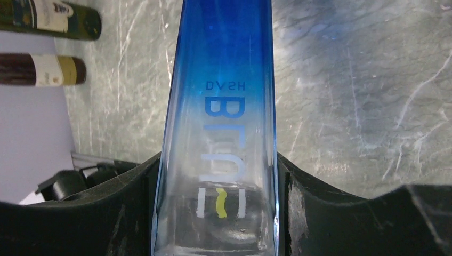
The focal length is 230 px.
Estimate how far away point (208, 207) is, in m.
0.107
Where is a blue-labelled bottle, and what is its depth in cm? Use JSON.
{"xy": [215, 218], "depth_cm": 10.5}
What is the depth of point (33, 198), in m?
0.435
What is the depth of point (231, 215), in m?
0.105
